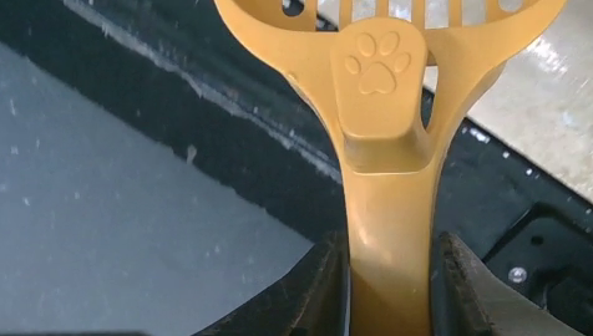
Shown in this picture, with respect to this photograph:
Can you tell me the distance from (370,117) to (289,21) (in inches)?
2.64

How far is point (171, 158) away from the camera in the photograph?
0.312 m

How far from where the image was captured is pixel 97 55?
0.292m

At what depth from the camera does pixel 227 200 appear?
0.314 m

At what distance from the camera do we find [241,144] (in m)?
0.289

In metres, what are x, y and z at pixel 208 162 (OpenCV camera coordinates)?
(-0.045, -0.003, 0.303)

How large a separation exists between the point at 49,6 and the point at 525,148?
238 millimetres

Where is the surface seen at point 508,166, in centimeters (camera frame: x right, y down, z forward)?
(10.1, -0.1, 24.5)

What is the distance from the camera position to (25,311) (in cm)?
44.0

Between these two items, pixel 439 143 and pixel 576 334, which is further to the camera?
pixel 439 143

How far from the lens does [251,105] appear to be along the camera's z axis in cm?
27.6

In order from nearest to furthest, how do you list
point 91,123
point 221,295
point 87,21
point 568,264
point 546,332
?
point 546,332
point 568,264
point 87,21
point 91,123
point 221,295

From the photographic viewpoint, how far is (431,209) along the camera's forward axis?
11.7cm

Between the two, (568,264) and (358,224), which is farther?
(568,264)

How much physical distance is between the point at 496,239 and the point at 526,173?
38 mm

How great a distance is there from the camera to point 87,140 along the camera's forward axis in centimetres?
32.7

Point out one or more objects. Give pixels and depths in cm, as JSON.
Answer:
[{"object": "yellow dustpan", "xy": [373, 69], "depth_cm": 10.8}]

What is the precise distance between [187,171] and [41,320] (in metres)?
0.210
